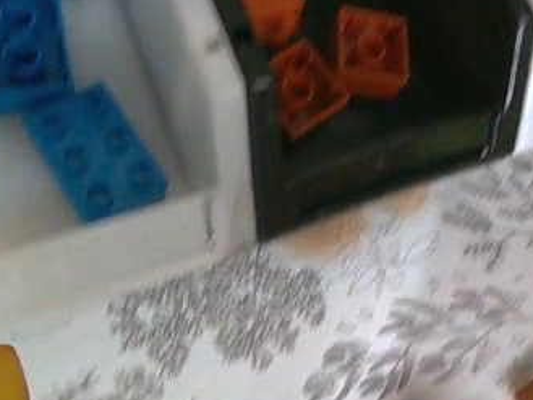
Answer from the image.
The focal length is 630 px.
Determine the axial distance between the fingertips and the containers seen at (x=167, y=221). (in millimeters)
roughly 103 millimeters
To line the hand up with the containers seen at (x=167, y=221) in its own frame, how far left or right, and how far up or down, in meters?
0.05 meters left, then 0.04 meters down
